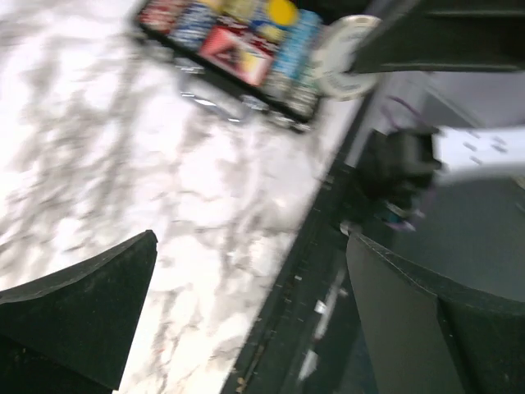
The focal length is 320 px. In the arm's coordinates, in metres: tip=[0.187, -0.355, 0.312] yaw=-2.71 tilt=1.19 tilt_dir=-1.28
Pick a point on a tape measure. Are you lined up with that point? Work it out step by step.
Tape measure: at (332, 57)
Spot straight below the gripper: (182, 276)
Offset right in the picture ~ 0.027 m
Offset up in the picture ~ 0.080 m
Picture right, in the arm's axes = (cos(yaw), sin(yaw)) = (cos(-2.71), sin(-2.71)) = (-0.908, -0.418)
Picture up, in the arm's axes = (-sin(yaw), cos(yaw)) = (0.418, -0.908)
Move = offset right * picture right + offset up * picture up = 0.027 * (-0.908, -0.418) + 0.080 * (0.418, -0.908) = (0.009, -0.084) m
Goal = tip + move = (0.187, -0.355) + (0.009, -0.084) = (0.196, -0.439) m
Length of the move = sqrt(0.009**2 + (-0.084)**2) = 0.084 m
Lined up (within 0.02 m)? 0.084 >= 0.02, so no
